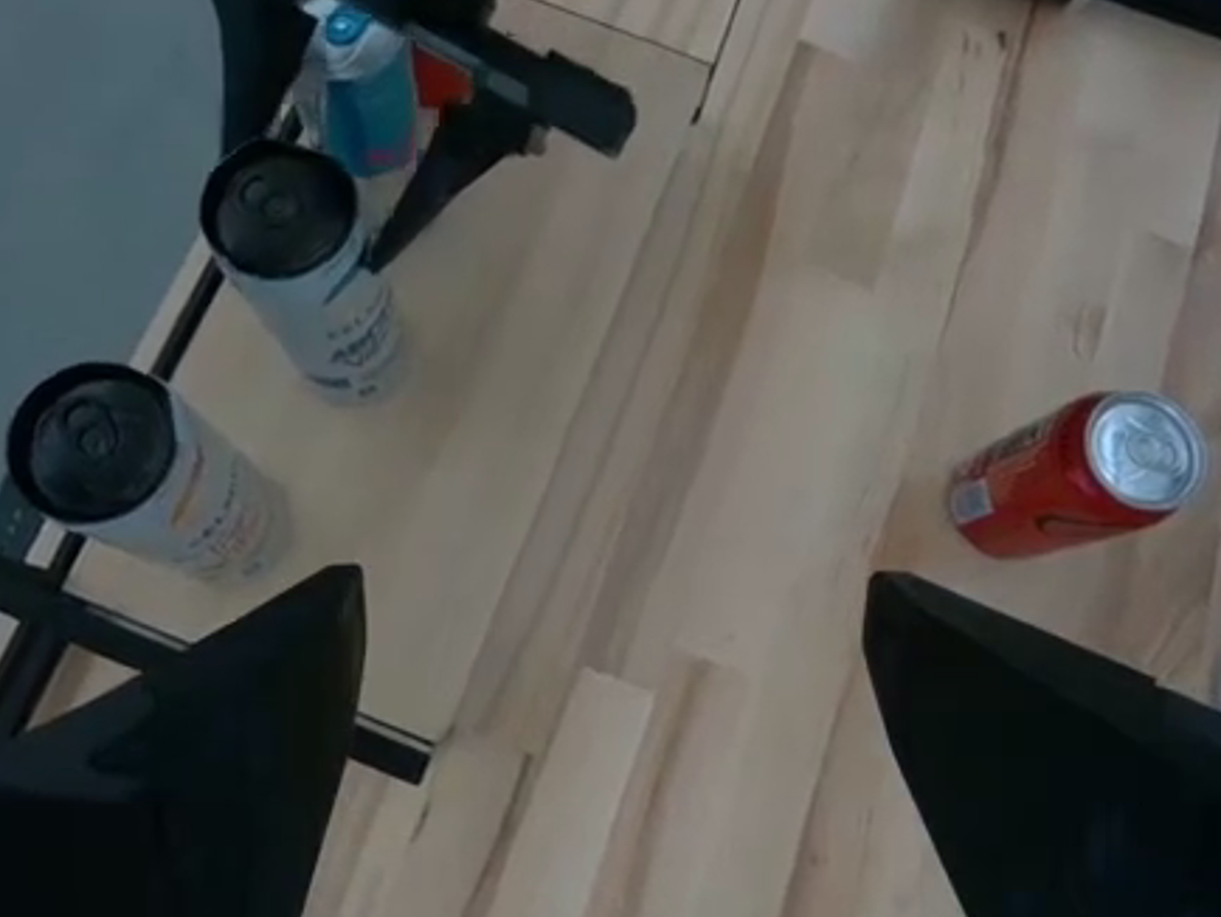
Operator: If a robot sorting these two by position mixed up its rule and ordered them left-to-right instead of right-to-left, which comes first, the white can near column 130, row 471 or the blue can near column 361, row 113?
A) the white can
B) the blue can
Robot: A
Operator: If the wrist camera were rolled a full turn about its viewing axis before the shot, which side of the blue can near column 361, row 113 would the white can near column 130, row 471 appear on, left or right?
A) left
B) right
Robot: A
